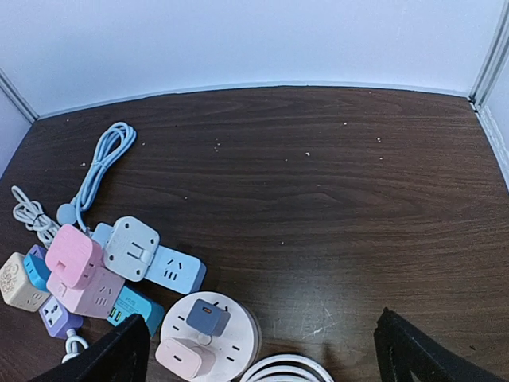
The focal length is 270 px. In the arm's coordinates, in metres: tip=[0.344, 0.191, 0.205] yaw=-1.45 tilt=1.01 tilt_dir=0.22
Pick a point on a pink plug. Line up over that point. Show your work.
Pink plug: pixel (73, 256)
Where the gripper would land: (291, 342)
Gap right in the image ~ -0.201 m
Gap up in the image ~ 0.062 m
Image right, in the arm's axes = (cos(yaw), sin(yaw)) = (cos(-1.45), sin(-1.45)) = (0.121, -0.993)
Image up, in the arm's axes = (-sin(yaw), cos(yaw)) = (0.993, 0.121)
Move = gap right * image right + gap up * image up = -0.201 * (0.121, -0.993) + 0.062 * (0.993, 0.121) = (0.037, 0.207) m
New position = tip + move = (0.344, 0.191) + (0.037, 0.207) = (0.381, 0.398) m
Length of the move = sqrt(0.037**2 + 0.207**2) = 0.210 m
Lined up before the move (within 0.02 m)? 0.210 >= 0.02, so no
